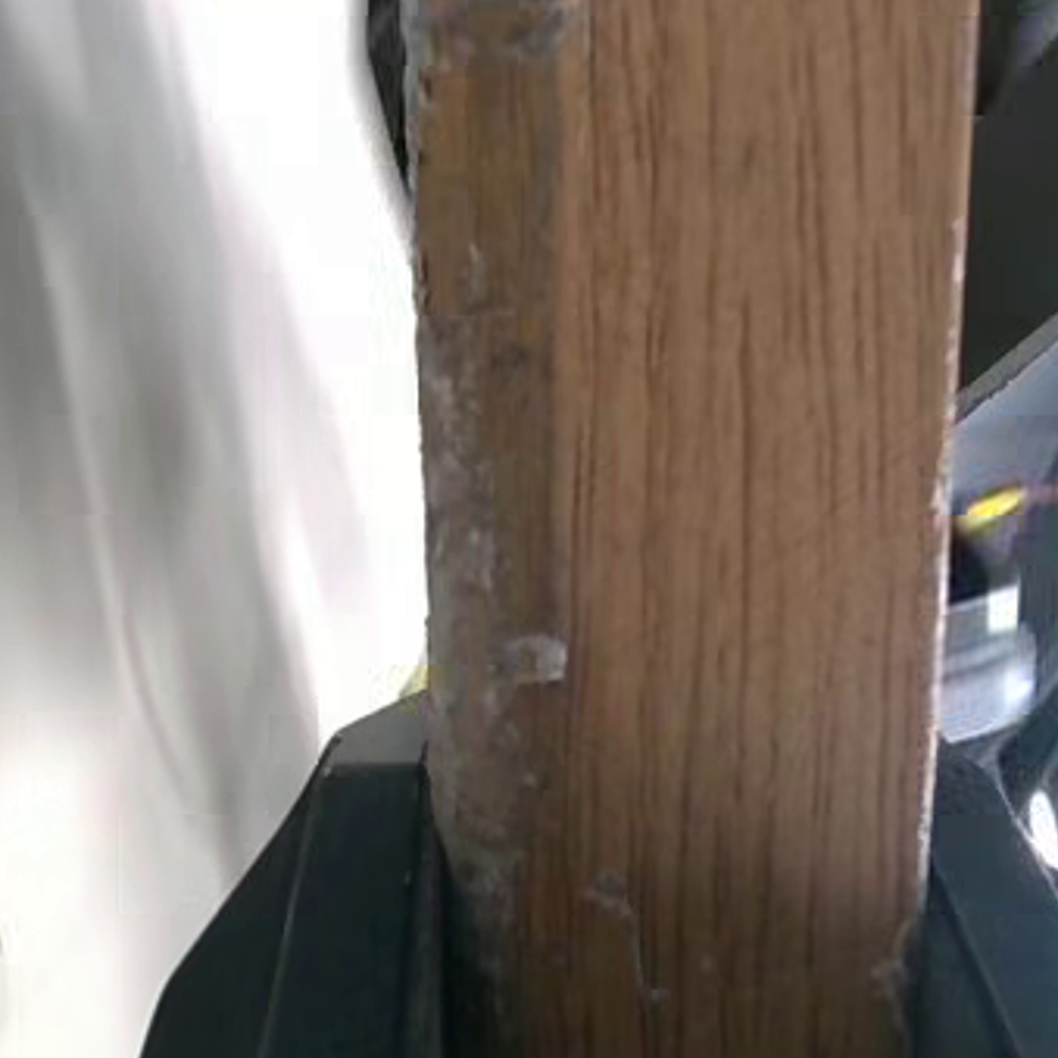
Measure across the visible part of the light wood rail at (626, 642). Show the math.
Actual size ≈ 2.6 cm
Endpoints: (432, 642), (934, 642)
Size in the image = 934 − 432 = 502 px
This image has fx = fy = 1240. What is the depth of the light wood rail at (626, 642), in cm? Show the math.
Depth = focal length × actual size ÷ size in the image = 1240 × 2.6 ÷ 502 = 6.4 cm
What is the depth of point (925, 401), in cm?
6.2
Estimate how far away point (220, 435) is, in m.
0.267
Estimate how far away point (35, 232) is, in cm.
19.0
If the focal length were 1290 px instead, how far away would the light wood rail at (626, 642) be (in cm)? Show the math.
Depth = focal length × actual size ÷ size in the image = 1290 × 2.6 ÷ 502 = 6.7 cm
